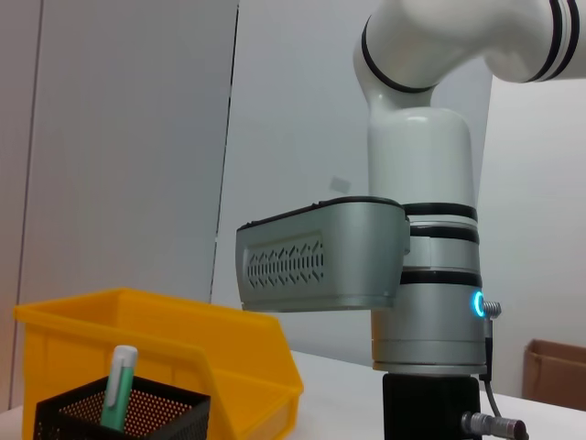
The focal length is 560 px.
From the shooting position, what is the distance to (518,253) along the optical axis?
2.529 metres

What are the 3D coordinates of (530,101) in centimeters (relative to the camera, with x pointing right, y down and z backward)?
(107.5, -53.7, -248.6)

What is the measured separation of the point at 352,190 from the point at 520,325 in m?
1.998

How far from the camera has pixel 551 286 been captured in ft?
8.190

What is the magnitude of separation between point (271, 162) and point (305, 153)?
58 mm

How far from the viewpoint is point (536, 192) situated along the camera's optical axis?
98.14 inches

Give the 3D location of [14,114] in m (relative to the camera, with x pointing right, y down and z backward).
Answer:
(-0.253, -0.101, -0.523)

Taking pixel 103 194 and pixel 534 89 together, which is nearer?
pixel 103 194

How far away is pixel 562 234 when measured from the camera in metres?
2.474

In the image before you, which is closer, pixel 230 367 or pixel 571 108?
pixel 230 367

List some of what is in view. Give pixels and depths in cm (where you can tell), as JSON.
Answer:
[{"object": "black mesh pen holder", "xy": [174, 418]}, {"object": "yellow bin", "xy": [184, 358], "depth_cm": 41.1}]

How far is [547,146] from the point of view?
2470 mm

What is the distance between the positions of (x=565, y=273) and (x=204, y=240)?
2.099 meters

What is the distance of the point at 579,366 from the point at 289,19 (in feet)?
6.641

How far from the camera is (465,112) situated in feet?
2.651

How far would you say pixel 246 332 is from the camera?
53.5 cm

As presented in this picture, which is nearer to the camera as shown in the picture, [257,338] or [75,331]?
[75,331]

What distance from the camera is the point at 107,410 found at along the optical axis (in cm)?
34.6
